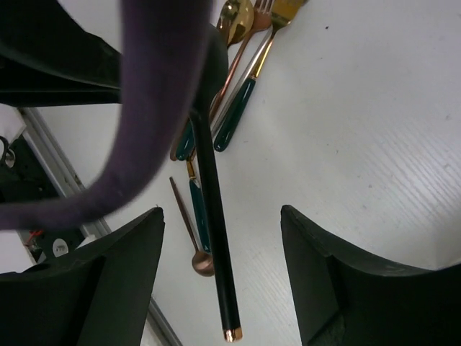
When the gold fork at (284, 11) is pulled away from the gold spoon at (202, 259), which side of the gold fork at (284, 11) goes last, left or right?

left

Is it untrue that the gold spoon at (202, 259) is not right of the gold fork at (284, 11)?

no

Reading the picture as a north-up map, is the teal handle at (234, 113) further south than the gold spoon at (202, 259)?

no

